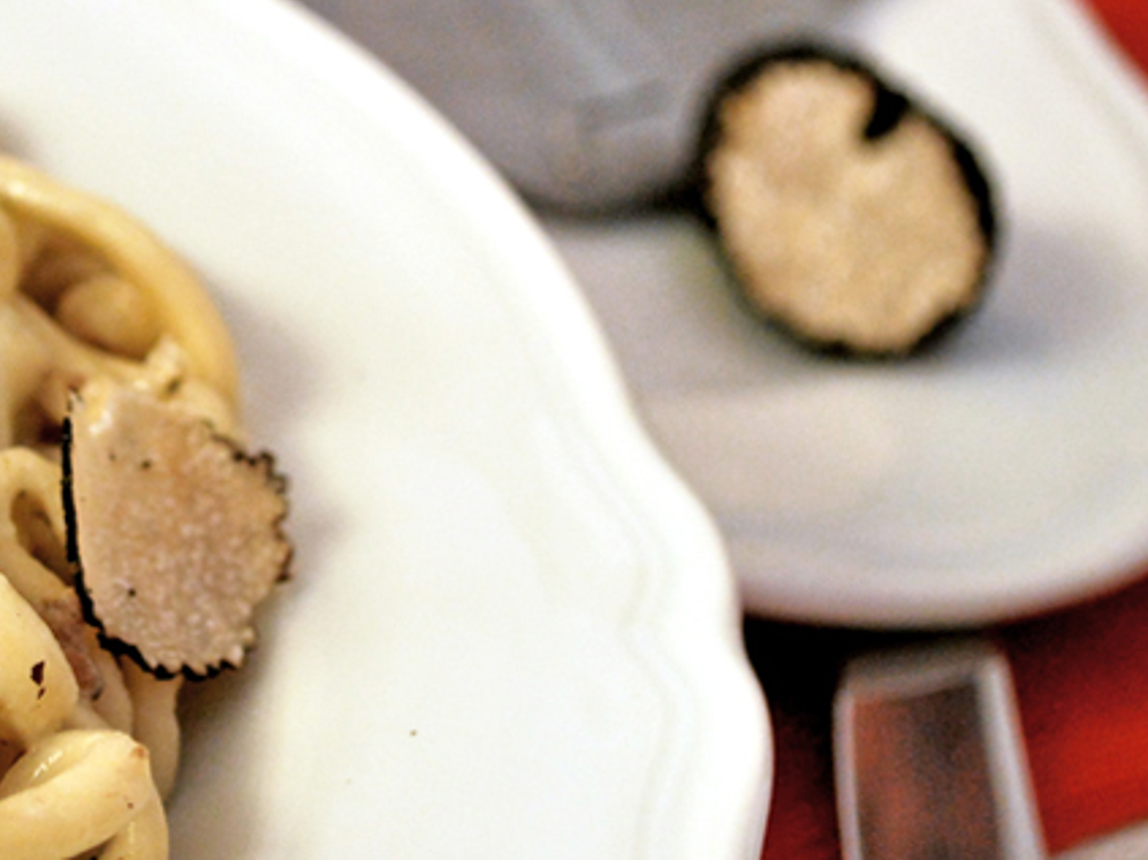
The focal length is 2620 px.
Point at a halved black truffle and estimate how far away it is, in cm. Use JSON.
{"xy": [842, 204], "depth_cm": 35.1}
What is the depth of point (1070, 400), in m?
0.335
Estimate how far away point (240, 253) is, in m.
0.294
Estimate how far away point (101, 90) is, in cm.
30.0
